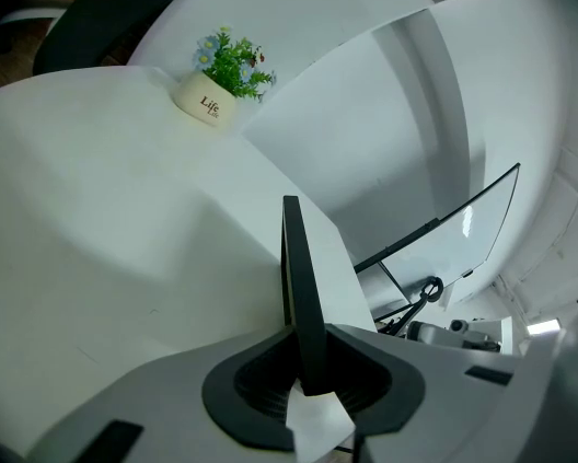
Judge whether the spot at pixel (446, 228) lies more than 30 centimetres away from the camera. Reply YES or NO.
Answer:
YES
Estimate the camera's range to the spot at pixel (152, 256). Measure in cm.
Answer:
10.9
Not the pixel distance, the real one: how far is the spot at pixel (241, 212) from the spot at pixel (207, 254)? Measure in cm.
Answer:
9.6
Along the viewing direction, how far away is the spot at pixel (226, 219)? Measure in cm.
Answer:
20.1
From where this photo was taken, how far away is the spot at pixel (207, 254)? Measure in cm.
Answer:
15.1
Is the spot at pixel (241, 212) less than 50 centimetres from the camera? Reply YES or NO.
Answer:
YES
